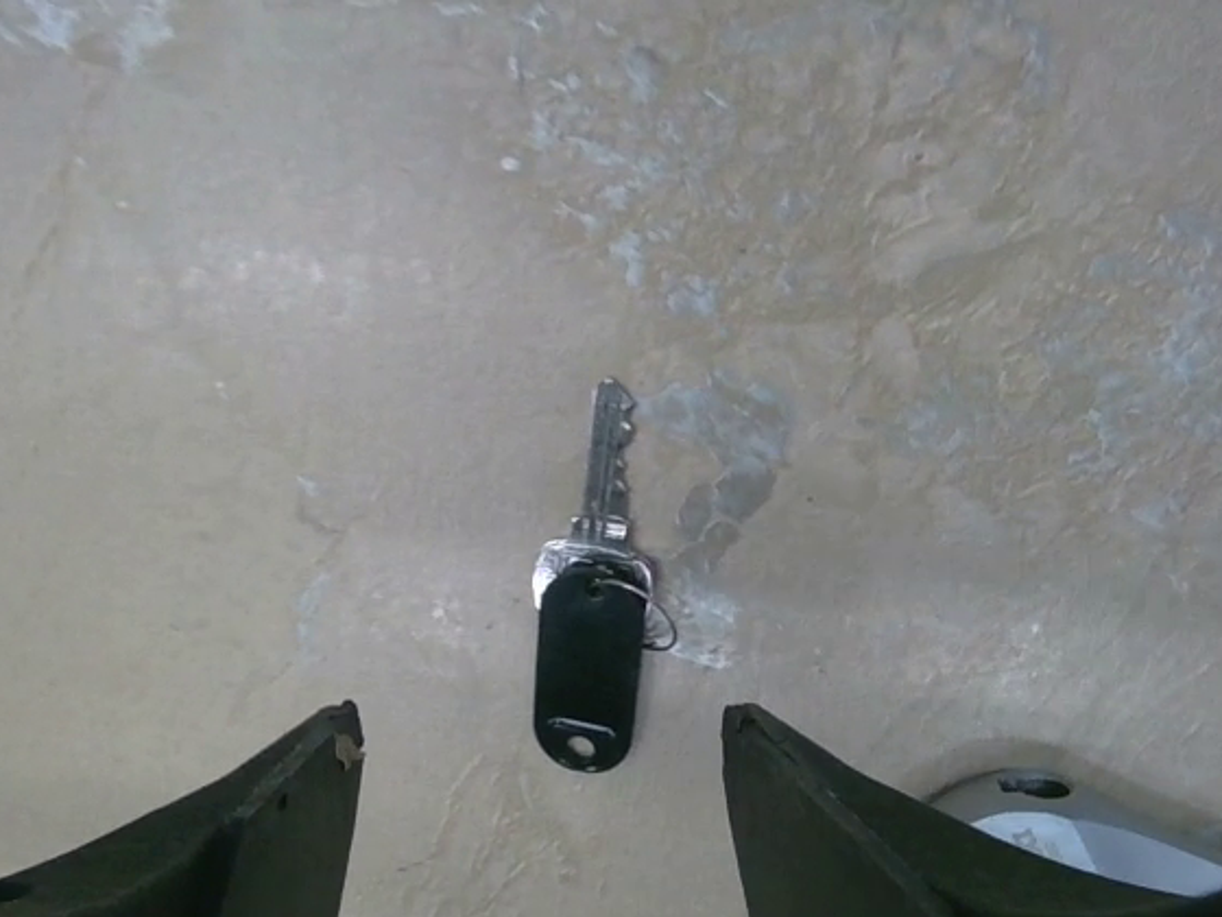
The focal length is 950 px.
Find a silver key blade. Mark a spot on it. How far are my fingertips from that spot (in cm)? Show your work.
Where the fingertips would meet: pixel (542, 704), depth ≈ 14.8 cm
Silver key blade: pixel (596, 529), depth ≈ 19.1 cm
Forward = object depth − fingertip depth = 19.1 − 14.8 = 4.3 cm
Right of the fingertips ≈ 1.0 cm
Down from the fingertips ≈ -2.8 cm
Distance = √(forward² + right² + down²) = √(4.3² + 1.0² + (-2.8)²) = 5.2 cm
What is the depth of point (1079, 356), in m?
0.162
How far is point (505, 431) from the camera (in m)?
0.190
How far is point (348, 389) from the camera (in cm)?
19.5
